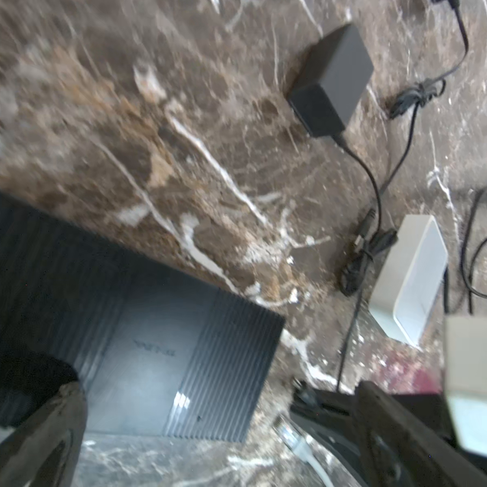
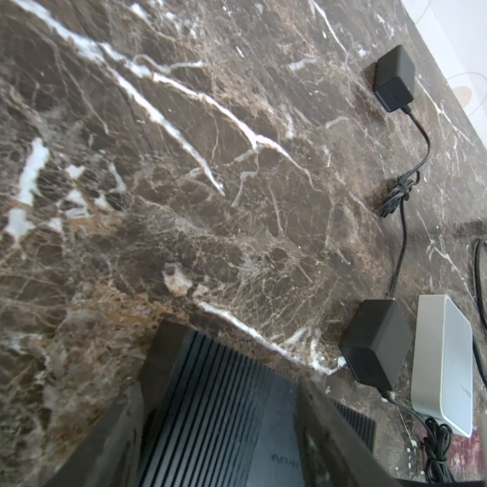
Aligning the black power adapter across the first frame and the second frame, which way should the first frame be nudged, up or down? down
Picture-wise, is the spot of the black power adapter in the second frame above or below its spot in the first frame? below
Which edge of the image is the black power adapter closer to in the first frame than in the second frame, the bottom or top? top
